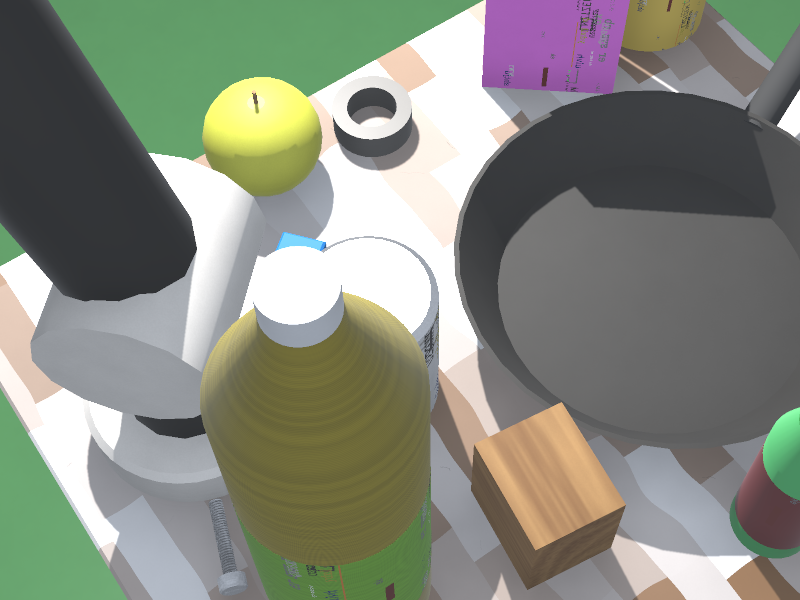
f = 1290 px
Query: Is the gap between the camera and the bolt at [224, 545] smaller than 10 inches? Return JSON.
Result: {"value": false}
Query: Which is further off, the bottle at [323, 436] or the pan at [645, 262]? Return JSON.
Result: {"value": "pan"}
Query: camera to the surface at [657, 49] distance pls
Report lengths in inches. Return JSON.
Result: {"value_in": 34.0}
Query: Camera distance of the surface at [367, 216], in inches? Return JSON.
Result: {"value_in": 31.9}
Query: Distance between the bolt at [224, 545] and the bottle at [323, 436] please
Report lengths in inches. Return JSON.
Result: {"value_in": 10.3}
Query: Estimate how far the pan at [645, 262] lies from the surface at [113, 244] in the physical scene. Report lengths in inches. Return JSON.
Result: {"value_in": 14.2}
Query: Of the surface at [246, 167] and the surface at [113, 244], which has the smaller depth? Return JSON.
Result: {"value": "surface at [113, 244]"}
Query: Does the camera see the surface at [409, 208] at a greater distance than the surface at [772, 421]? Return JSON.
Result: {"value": true}
